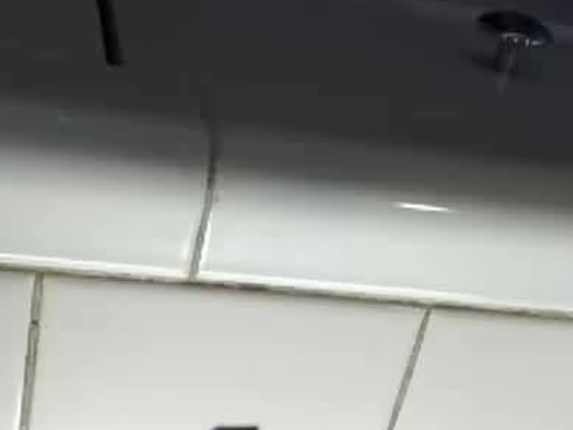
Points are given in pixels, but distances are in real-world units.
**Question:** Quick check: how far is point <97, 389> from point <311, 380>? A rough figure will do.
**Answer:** It's about 6 centimetres.

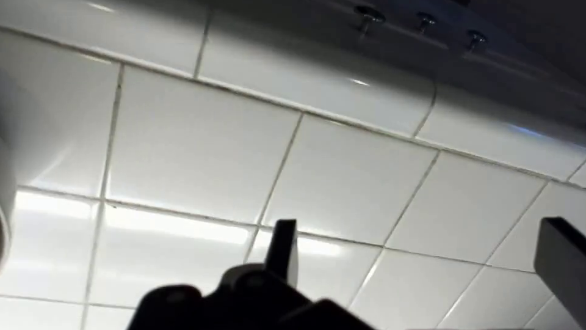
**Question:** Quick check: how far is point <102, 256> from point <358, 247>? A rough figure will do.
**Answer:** It's about 21 centimetres.

